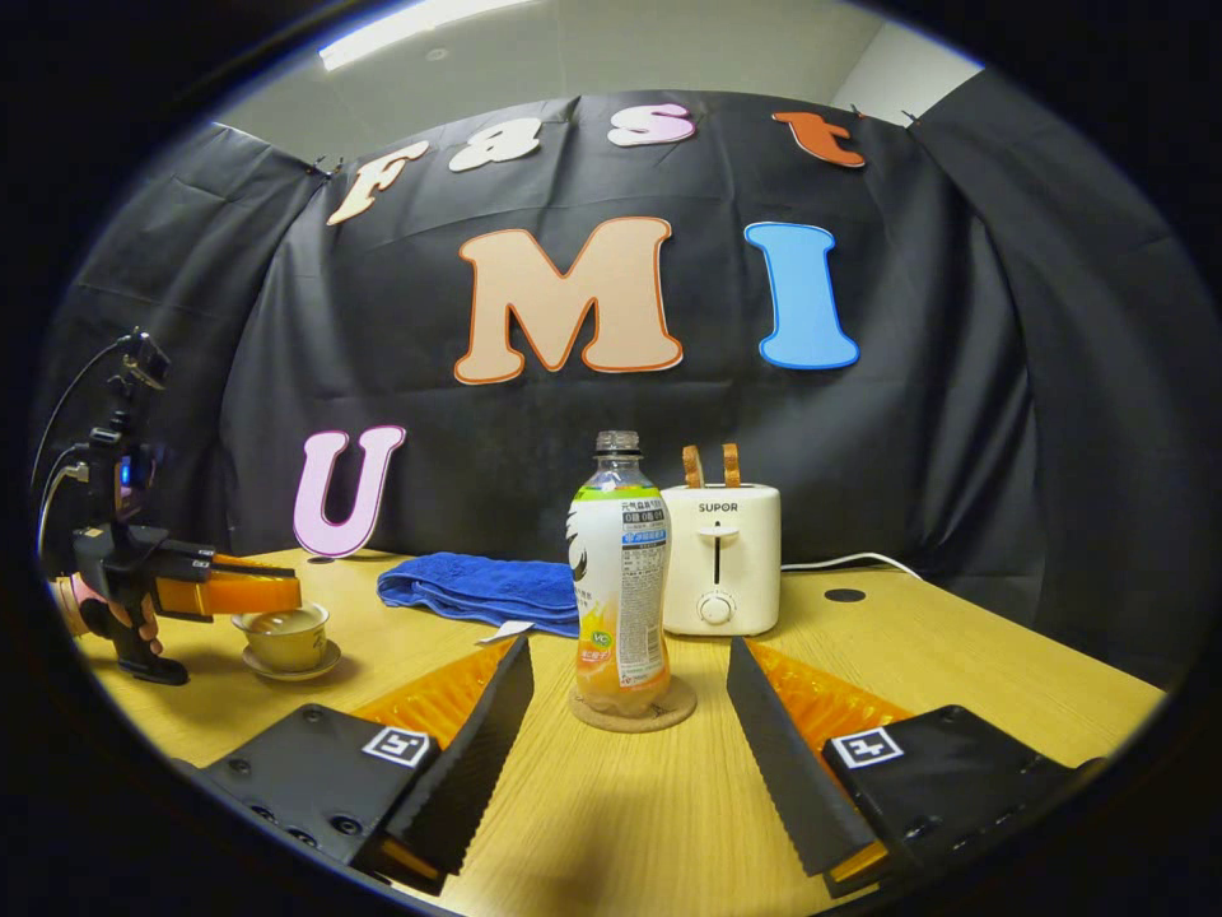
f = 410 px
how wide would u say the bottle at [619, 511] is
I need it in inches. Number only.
2.2
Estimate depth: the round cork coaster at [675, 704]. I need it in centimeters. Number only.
25.7
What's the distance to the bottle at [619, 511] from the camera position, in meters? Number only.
0.228
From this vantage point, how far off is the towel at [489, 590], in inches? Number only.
19.0
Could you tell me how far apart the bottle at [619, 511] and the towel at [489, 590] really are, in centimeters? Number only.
34.9
